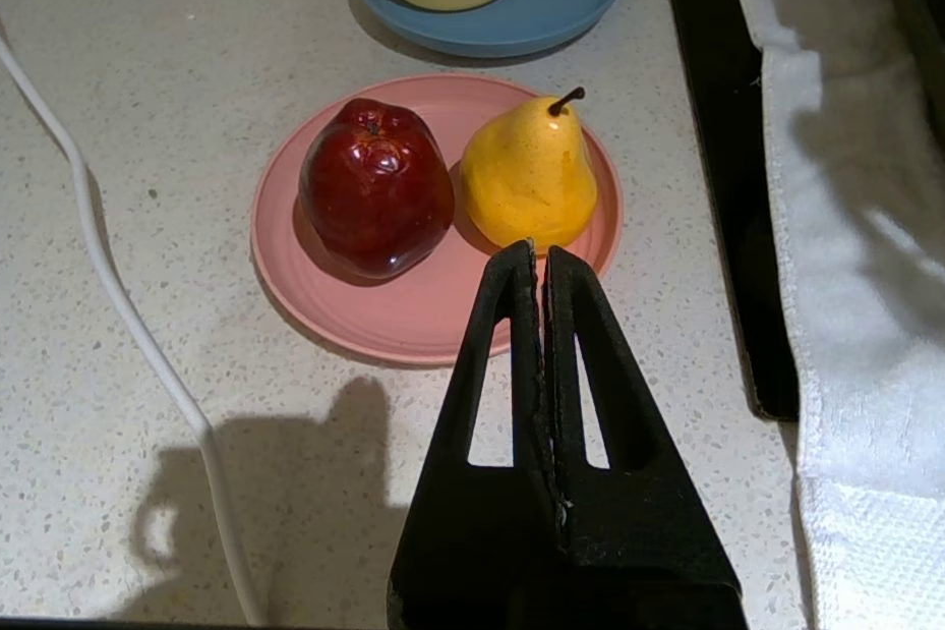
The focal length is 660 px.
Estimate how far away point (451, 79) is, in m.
0.430
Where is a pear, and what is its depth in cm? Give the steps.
Pixel: (526, 170)
Endpoints: (461, 183), (590, 167)
Apparent size = sqrt((590 - 461)**2 + (183 - 167)**2) = 130 px
Physical size ~ 6.7 cm
Depth = focal length * physical size / apparent size = 660 * 6.7 / 130 = 34.0 cm
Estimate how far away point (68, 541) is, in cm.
29.5
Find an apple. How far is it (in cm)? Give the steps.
Pixel: (376, 198)
Endpoints: (334, 117), (419, 260)
Apparent size = sqrt((419 - 334)**2 + (260 - 117)**2) = 166 px
Physical size ~ 8.0 cm
Depth = focal length * physical size / apparent size = 660 * 8.0 / 166 = 31.8 cm
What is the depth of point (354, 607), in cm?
28.1
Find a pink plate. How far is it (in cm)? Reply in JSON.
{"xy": [395, 321], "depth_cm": 35.0}
